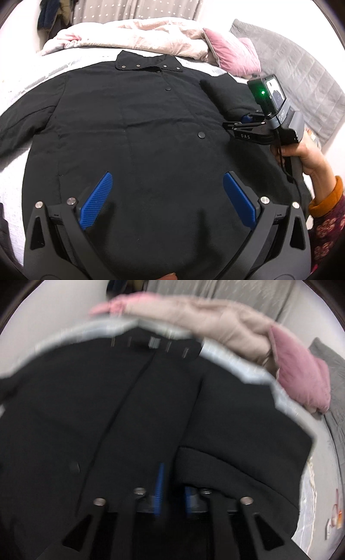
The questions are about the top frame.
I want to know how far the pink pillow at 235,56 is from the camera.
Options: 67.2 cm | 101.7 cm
67.2 cm
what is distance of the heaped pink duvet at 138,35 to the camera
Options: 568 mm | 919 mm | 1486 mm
568 mm
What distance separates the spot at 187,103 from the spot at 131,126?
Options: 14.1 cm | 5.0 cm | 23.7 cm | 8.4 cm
14.1 cm
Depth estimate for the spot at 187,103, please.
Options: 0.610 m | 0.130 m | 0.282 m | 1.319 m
0.282 m
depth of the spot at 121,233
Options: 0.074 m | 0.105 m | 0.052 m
0.105 m
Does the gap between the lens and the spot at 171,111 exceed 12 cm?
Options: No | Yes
Yes
